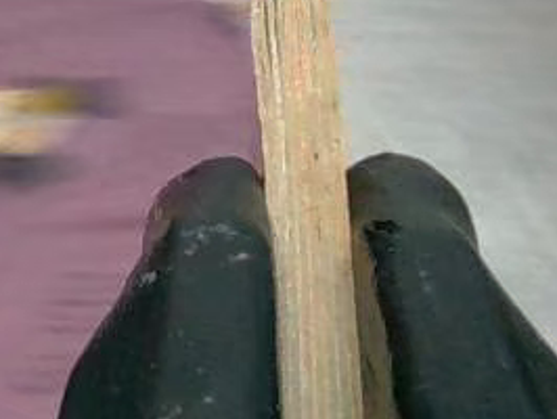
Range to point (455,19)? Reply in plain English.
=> 90.6 cm.
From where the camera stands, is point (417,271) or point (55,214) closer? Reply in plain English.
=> Looks like point (417,271).
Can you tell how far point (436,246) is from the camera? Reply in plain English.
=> That's 7.6 cm.
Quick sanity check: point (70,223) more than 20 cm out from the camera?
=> Yes.
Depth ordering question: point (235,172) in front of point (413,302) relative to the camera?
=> No.
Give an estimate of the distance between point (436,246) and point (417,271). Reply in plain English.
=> I get 0.4 cm.
